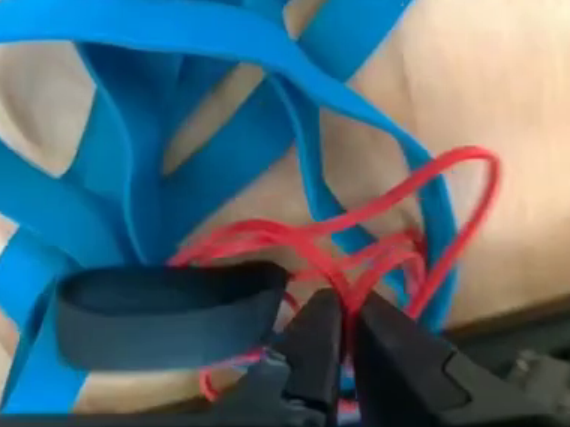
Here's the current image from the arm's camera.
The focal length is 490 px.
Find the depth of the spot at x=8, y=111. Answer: Roughly 5.0 in.
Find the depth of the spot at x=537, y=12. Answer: Roughly 4.5 in.
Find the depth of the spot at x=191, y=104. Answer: Roughly 4.7 in.
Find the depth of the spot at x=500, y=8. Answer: Roughly 4.4 in.
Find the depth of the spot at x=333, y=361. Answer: Roughly 2.7 in.
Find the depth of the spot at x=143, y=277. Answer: Roughly 4.5 in.
